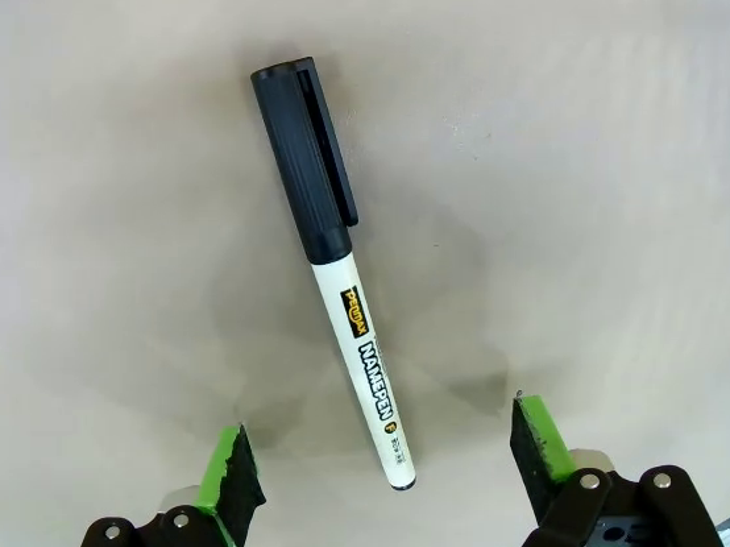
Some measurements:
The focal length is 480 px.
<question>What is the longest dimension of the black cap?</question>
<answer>5.1 cm.</answer>
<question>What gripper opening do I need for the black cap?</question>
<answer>1.5 cm.</answer>
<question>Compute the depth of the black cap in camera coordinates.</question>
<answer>10.6 cm.</answer>
